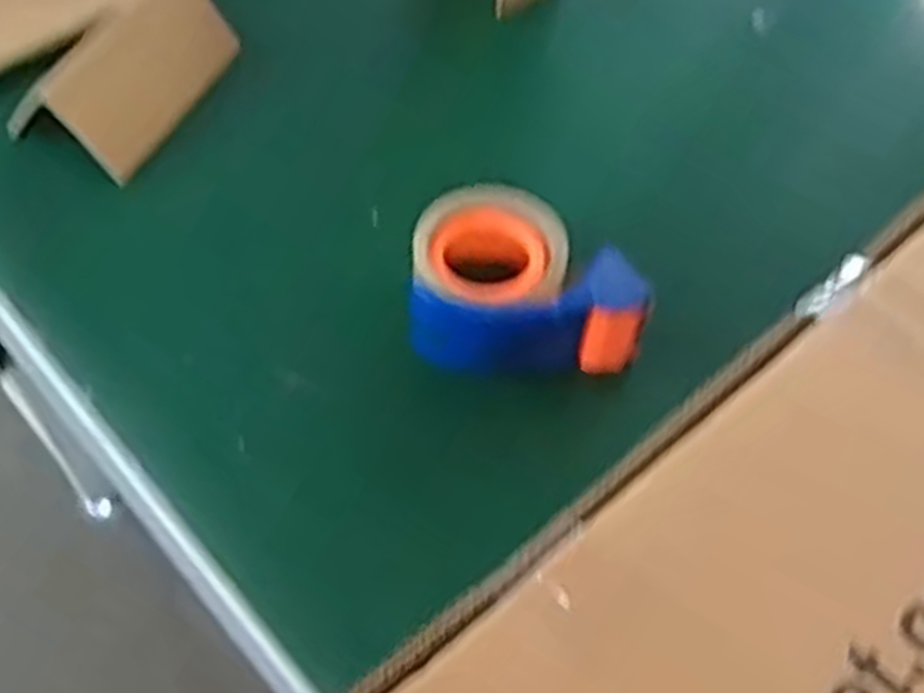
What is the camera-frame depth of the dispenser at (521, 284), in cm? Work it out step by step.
Opposite edges: (410, 289), (651, 291)
Real span parallel to the image plane ≈ 14.9 cm
Span in pixels = √((651 − 410)² + (291 − 289)²) = 241 px
Focal length ≈ 1040 px
Depth = focal length × real span ÷ span in pixels = 1040 × 14.9 ÷ 241 = 64.3 cm
